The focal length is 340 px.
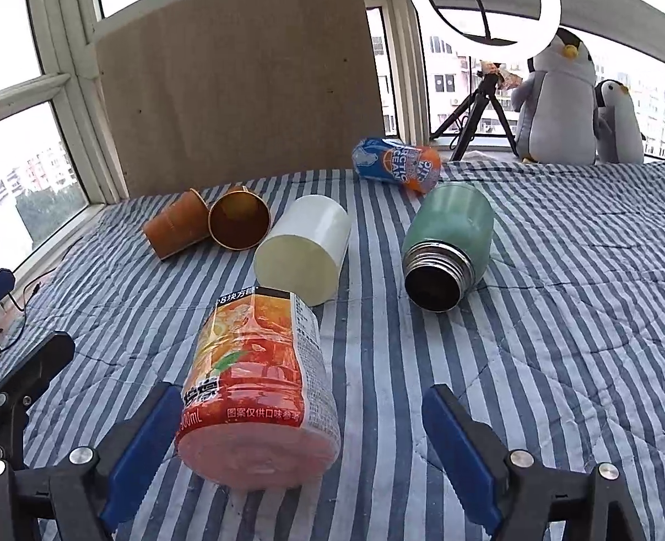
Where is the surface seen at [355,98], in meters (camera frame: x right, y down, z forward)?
(0.044, -0.295, 0.533)

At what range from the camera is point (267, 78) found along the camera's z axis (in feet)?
1.72

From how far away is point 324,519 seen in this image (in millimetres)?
149

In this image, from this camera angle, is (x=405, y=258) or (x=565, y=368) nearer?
(x=565, y=368)

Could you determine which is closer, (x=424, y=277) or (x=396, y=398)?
(x=396, y=398)

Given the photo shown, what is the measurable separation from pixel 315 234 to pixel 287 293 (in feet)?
0.26

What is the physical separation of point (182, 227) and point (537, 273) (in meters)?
0.41

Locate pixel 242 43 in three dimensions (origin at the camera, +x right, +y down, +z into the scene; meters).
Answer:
(-0.148, -0.407, 0.493)

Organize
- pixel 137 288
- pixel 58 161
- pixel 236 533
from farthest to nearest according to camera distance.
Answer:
pixel 58 161
pixel 137 288
pixel 236 533

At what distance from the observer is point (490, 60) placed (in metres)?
0.44

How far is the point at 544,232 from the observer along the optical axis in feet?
1.15

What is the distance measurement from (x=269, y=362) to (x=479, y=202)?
0.24m

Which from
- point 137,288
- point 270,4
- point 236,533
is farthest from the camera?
point 270,4

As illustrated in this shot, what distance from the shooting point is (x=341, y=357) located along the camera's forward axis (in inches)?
9.77

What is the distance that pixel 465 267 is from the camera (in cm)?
24.4

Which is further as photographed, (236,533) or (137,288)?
(137,288)

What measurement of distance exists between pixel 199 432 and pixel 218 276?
25.2 centimetres

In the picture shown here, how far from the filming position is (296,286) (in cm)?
29.0

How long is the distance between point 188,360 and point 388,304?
17.8cm

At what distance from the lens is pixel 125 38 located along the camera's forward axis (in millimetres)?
477

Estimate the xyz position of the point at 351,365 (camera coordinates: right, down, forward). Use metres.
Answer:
(0.014, 0.069, 0.240)

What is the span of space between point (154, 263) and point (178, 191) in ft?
0.95

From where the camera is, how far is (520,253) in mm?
324
